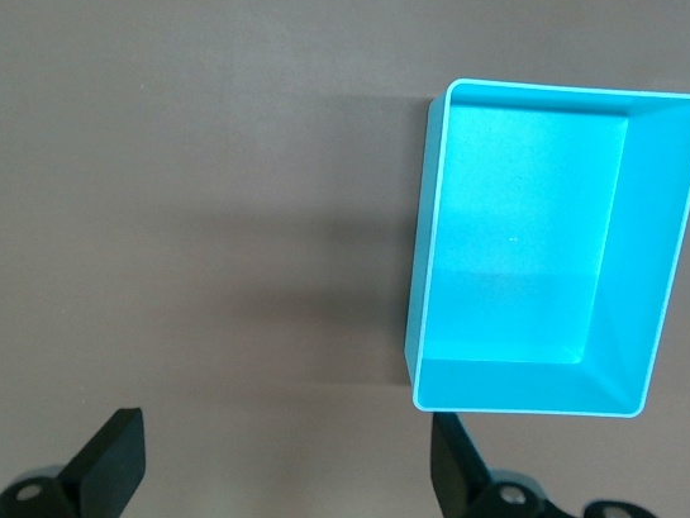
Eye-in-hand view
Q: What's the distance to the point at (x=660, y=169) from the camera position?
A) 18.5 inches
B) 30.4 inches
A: A
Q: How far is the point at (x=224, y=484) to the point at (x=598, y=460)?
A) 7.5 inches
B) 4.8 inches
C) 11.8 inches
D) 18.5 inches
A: D
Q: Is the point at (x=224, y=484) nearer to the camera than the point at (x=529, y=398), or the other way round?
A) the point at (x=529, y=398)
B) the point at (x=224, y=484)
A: A
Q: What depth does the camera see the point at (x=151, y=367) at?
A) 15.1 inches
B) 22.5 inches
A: B
